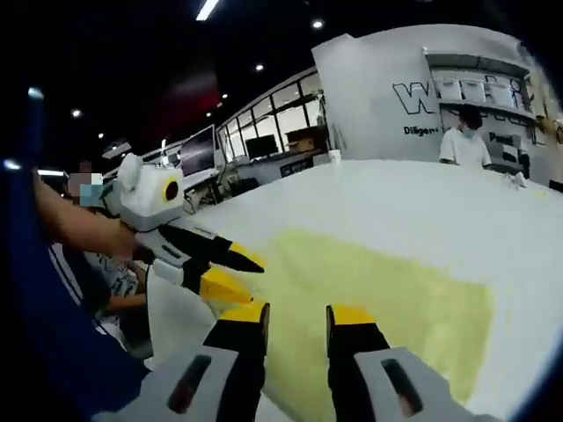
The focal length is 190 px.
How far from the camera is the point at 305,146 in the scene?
103.00 inches

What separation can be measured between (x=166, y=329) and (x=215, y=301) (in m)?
0.138

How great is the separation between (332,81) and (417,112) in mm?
1383

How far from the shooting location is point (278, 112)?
4193mm

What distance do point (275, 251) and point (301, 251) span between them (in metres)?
0.044

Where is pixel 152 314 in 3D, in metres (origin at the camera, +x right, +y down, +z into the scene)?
(-0.230, 0.154, 0.211)

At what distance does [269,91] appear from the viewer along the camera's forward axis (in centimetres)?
394.9

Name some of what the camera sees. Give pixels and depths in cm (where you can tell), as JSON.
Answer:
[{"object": "person", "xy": [464, 141]}, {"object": "counter", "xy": [422, 202], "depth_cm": 37.4}]

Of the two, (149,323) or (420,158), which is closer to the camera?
(149,323)

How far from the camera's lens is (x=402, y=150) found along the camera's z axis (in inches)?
87.31

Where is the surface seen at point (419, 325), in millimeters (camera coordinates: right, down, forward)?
(124, 103, 130)

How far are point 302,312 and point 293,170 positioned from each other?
8.164 ft

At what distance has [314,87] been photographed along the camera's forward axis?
3.243 metres

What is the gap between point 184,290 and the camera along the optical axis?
10.37 inches

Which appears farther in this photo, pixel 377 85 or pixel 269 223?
pixel 377 85

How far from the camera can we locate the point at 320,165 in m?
1.108

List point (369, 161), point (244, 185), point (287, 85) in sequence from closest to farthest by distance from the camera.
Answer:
point (369, 161) < point (244, 185) < point (287, 85)

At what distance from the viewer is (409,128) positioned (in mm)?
1995
